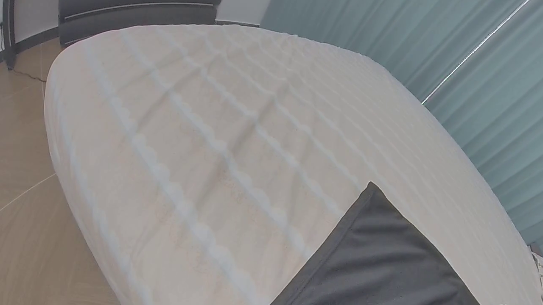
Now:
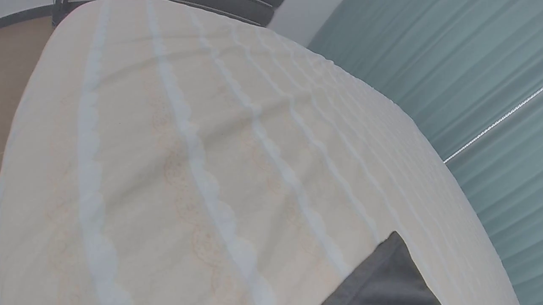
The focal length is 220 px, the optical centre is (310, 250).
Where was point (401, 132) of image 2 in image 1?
[373, 86]
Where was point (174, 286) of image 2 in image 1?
[249, 240]
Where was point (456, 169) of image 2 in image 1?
[437, 106]
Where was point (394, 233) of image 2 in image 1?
[370, 183]
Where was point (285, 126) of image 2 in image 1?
[277, 121]
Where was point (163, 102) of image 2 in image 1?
[193, 129]
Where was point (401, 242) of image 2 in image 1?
[377, 189]
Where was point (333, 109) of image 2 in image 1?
[308, 89]
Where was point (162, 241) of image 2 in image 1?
[234, 218]
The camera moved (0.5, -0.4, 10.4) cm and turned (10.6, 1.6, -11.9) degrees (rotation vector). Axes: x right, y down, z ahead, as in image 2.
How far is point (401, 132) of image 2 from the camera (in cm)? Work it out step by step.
Same point in image 1: (373, 86)
Lens distortion: too large to triangulate
Depth by eye ≈ 63.5 cm
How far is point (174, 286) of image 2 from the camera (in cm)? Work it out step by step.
Same point in image 1: (249, 240)
Lens distortion: too large to triangulate
Depth by eye ≈ 10.4 cm
